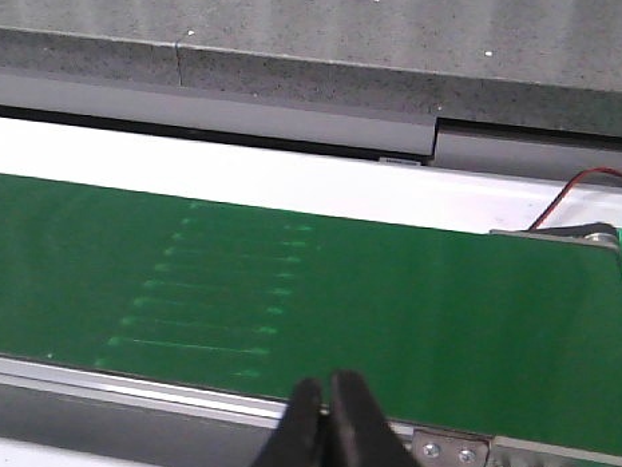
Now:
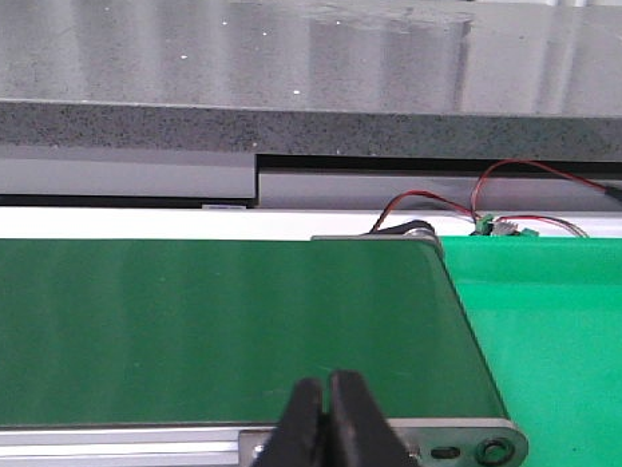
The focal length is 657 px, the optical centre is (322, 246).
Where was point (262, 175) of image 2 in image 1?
[441, 135]
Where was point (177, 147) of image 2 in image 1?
[364, 105]
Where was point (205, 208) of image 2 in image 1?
[381, 160]
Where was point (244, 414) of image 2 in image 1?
[419, 413]
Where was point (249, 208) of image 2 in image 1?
[423, 164]
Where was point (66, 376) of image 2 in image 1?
[272, 350]
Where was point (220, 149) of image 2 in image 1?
[405, 109]
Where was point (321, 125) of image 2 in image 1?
[511, 94]
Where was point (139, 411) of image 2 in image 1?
hidden
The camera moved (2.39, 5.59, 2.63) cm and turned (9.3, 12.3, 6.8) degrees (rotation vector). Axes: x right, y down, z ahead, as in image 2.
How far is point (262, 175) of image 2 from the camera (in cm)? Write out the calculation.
Match in image 1: (441, 135)
Lens distortion: small
Corrected for the turn = (441, 135) rotated by (-9.3, -12.3, -6.8) degrees = (291, 239)
Shift in y = 239 - 175 = 64 px
Pixels from centre = 239 - 246 = -7 px
Depth = (focal length · move down - pixels from centre · move ahead) / shift = (657 · 5.59 - (-7) · 2.63) / 64 = (3672.63 - (-18.41)) / 64 = 3691.04 / 64 = 57.7 cm
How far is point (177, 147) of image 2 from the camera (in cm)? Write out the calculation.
Match in image 1: (364, 105)
Lens distortion: small
Corrected for the turn = (364, 105) rotated by (-9.3, -12.3, -6.8) degrees = (212, 217)
Shift in y = 217 - 147 = 70 px
Pixels from centre = 217 - 246 = -29 px
Depth = (focal length · move down - pixels from centre · move ahead) / shift = (657 · 5.59 - (-29) · 2.63) / 70 = (3672.63 - (-76.27)) / 70 = 3748.9 / 70 = 53.6 cm
